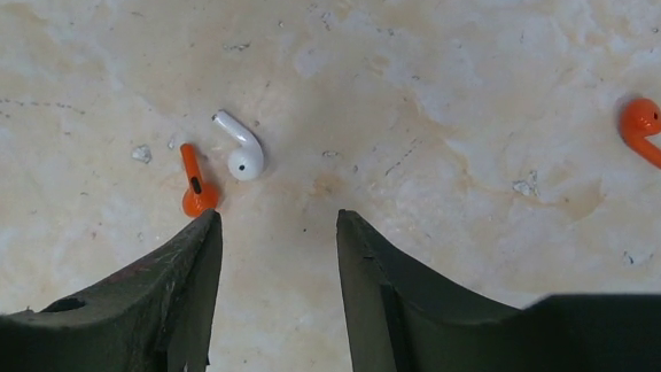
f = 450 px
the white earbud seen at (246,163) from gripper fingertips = 2.1in
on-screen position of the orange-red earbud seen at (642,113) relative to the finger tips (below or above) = above
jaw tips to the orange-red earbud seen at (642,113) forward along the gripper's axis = 2.0in
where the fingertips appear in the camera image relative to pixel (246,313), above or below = above
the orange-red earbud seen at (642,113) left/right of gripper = right
